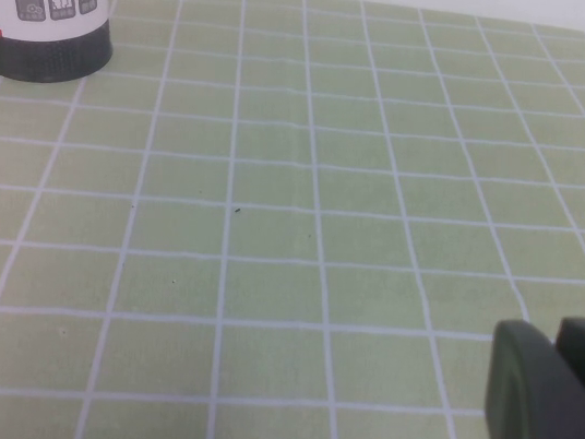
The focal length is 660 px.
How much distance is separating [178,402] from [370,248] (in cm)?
13.6

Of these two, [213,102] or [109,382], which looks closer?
[109,382]

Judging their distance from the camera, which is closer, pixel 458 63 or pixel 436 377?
pixel 436 377

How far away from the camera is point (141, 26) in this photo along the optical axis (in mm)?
516

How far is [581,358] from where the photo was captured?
3.90 inches

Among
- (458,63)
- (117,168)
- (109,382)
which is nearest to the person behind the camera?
(109,382)

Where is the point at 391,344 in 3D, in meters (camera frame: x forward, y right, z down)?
(0.298, 0.045, 0.057)

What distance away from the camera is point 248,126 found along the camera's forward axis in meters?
0.429

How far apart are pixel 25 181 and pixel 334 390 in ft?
0.666

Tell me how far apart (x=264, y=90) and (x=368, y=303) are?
207 mm

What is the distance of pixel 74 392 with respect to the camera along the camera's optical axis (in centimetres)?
26.0

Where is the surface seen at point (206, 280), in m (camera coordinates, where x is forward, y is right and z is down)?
(0.316, -0.041, 0.029)

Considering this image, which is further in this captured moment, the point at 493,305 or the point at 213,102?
the point at 213,102

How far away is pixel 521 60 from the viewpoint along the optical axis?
0.554 metres

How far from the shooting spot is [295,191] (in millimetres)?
380

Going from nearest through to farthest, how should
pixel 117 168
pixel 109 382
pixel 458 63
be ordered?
pixel 109 382 < pixel 117 168 < pixel 458 63

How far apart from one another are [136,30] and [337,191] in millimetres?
230

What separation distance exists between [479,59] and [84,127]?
1.048 ft

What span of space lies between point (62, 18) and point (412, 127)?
0.762ft

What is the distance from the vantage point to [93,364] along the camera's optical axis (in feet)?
0.890

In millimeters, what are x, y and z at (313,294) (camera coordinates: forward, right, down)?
(317, 10, 36)

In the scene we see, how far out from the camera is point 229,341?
0.946ft

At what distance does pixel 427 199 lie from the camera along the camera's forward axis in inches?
15.32
